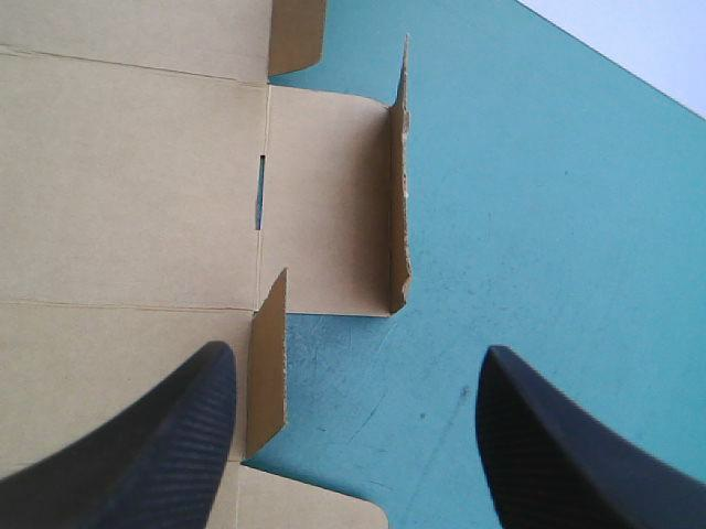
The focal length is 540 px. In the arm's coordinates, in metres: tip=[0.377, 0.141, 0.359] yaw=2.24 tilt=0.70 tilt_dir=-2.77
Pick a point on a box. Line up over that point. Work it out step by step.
Box: at (132, 186)
Going straight down, the gripper lands at: (267, 398)
Gap right in the image ≈ -0.096 m
Gap up in the image ≈ 0.146 m
Image right, in the arm's axes = (cos(yaw), sin(yaw)) = (cos(2.24), sin(2.24)) = (-0.620, 0.784)
Image up, in the arm's axes = (-sin(yaw), cos(yaw)) = (-0.784, -0.620)
Move = gap right · image right + gap up · image up = -0.096 · (-0.620, 0.784) + 0.146 · (-0.784, -0.620) = (-0.055, -0.166) m
Goal = tip + move = (0.377, 0.141) + (-0.055, -0.166) = (0.322, -0.025) m
Length of the move = √((-0.055)² + (-0.166)²) = 0.175 m
Lined up before the move (within 0.02 m)? 0.175 ≥ 0.02, so no
